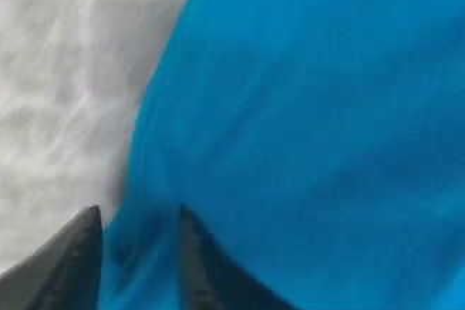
The teal fabric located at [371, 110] sits 7 centimetres from the gripper's fingertips.
